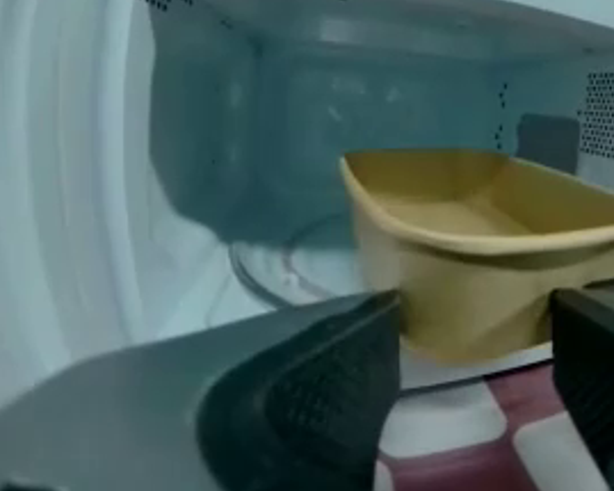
Input: depth from camera for the container at (485, 222)
Measure in inches.
Output: 6.5 in.
Input: What's the range from the camera to the spot at (208, 14) (inches)?
Output: 8.4 in.
Input: Next: depth of the spot at (229, 161) minus depth of the spot at (558, 352). Measure in inches.
Output: 11.4 in.
Input: does the camera sit more than 1.6 in from the spot at (441, 311)
(Y/N)
Output: Y.
Input: does the spot at (453, 202) sit further than 3 in away from the lens
(Y/N)
Output: Y.
Input: What is the distance between the camera and the spot at (176, 197) (inches)?
Output: 10.2 in.
